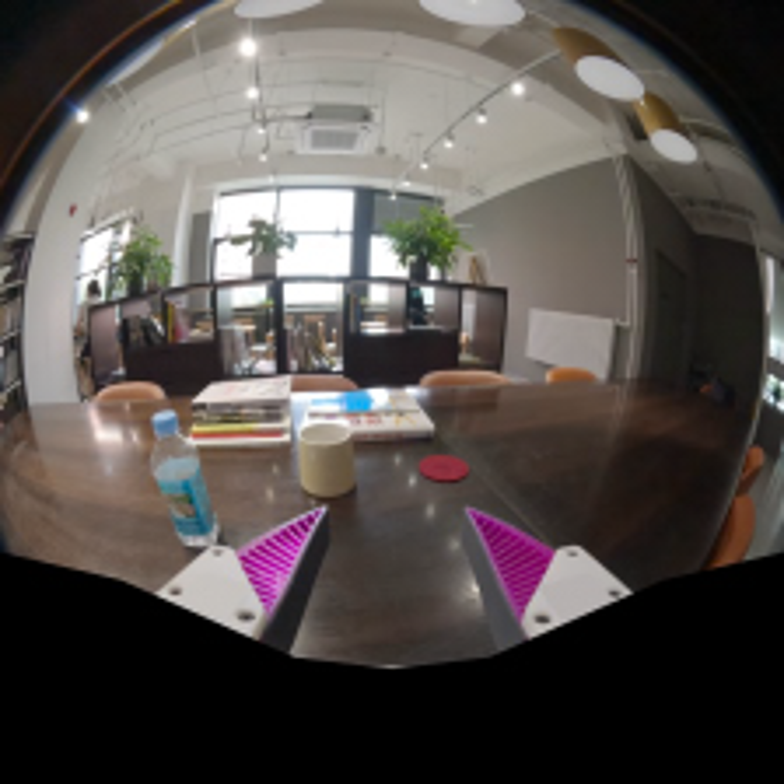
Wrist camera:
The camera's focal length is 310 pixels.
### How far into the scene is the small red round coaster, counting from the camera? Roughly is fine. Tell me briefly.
Close to 53 cm.

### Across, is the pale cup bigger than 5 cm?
Yes

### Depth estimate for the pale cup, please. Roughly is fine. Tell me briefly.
42 cm from the camera.

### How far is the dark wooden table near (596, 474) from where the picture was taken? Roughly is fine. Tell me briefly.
48 cm or so.

